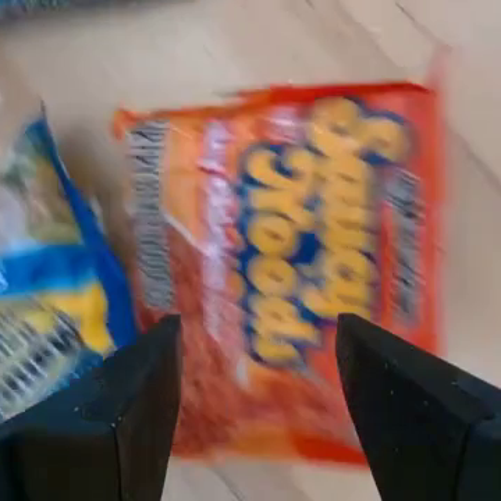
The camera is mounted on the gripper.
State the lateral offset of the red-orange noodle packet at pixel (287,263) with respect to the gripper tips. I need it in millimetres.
For the red-orange noodle packet at pixel (287,263): 14 mm to the right.
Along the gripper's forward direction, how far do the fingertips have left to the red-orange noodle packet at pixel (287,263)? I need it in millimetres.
About 64 mm.
